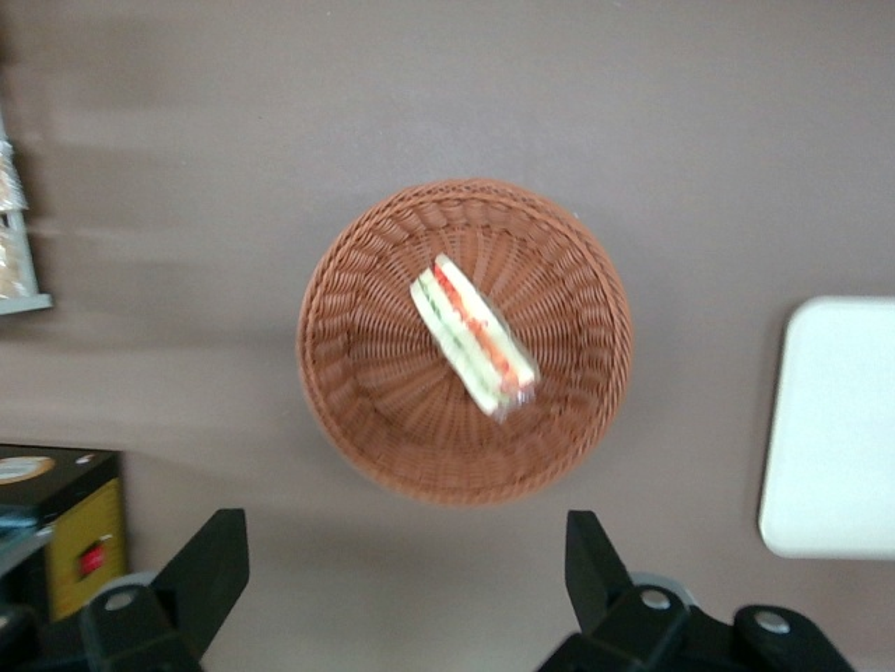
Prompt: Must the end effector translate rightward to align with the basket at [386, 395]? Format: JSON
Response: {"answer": false}

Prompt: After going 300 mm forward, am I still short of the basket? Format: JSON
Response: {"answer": true}

